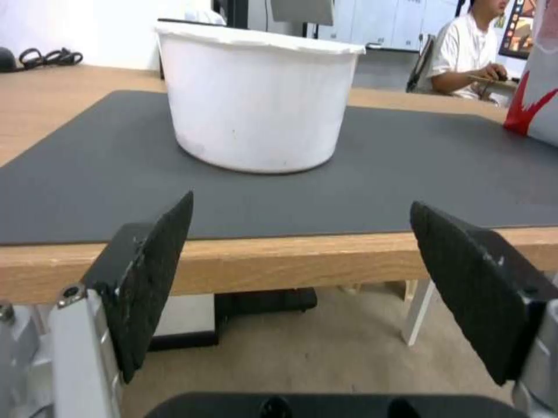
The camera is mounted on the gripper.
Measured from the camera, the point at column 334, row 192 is 28.6 centimeters away.
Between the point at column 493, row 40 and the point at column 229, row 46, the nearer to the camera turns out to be the point at column 229, row 46.
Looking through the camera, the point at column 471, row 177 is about 36.0 centimeters away.
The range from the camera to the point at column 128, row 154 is 29.8 centimeters.
